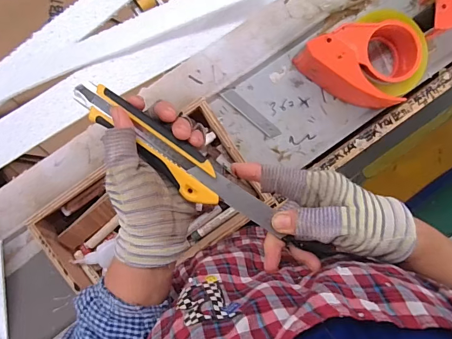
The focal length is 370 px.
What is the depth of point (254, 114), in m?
0.531
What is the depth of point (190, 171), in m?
0.303
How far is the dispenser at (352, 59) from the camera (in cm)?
50.7
